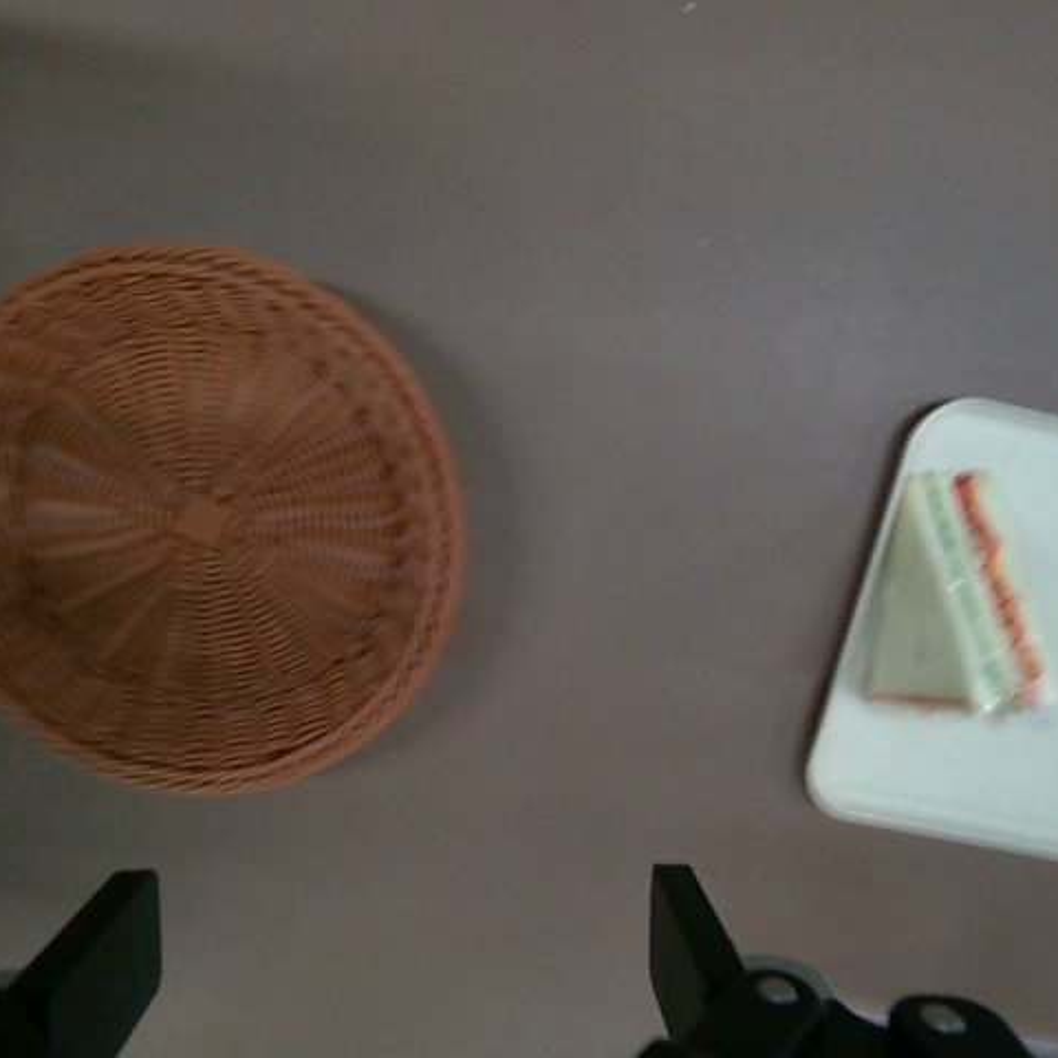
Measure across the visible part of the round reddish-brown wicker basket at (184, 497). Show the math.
Physical size: about 28.0 cm
Edges: (182, 245), (182, 790)
Size in the image = 790 - 245 = 545 px
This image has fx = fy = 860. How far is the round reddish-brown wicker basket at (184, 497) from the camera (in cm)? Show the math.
Distance from the camera = focal length * physical size / size in the image = 860 * 28.0 / 545 = 44.2 cm
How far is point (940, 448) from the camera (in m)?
0.499
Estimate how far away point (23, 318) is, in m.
0.424
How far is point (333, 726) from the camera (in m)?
0.456
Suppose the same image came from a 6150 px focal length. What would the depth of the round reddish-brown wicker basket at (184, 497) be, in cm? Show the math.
Distance from the camera = focal length * physical size / size in the image = 6150 * 28.0 / 545 = 316.0 cm
